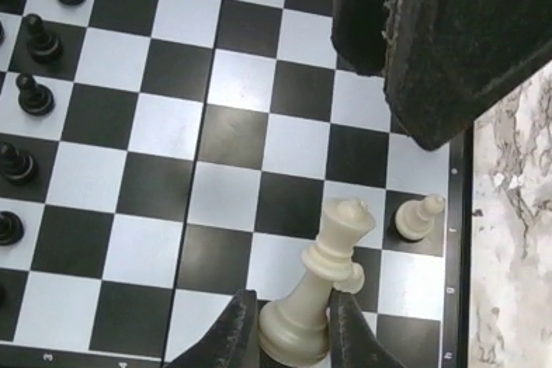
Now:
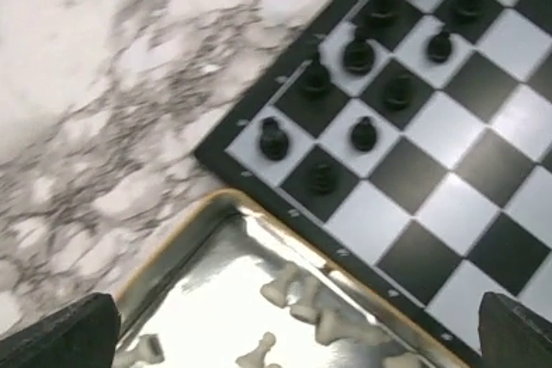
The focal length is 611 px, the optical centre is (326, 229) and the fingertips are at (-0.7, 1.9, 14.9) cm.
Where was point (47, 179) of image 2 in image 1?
out of view
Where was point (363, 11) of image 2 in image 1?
out of view
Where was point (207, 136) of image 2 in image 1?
out of view
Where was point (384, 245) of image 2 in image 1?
[88, 322]
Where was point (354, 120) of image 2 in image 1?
out of view
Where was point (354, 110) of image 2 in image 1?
out of view
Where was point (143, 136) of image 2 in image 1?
out of view
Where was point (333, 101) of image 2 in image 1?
out of view
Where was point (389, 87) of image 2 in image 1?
[2, 166]
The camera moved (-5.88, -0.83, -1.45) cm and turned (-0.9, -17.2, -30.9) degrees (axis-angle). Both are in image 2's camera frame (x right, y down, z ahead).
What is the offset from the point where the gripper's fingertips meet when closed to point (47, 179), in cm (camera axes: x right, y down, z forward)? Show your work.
Same point in image 1: out of view, so can't triangulate
Depth by eye ≈ 32.7 cm
Right of the camera ≈ -15.1 cm
Down from the camera ≈ -2.7 cm
Offset = (right, down, depth) - fingertips = (-15.1, -2.7, 32.7) - (-0.7, 1.9, 14.9) = (-14.4, -4.6, 17.8) cm
Would closing now pinch that exact spot? no
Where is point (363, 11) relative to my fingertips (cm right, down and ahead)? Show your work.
Same point in image 1: out of view, so can't triangulate
Depth by eye ≈ 32.7 cm
Right of the camera = (x - centre x) · depth / focal length = (363 - 326) · 32.7 / 611 = 2.0 cm
Down from the camera = (y - centre y) · depth / focal length = (11 - 229) · 32.7 / 611 = -11.7 cm
Offset = (right, down, depth) - fingertips = (2.0, -11.7, 32.7) - (-0.7, 1.9, 14.9) = (2.7, -13.6, 17.8) cm
Would closing now pinch that exact spot? no
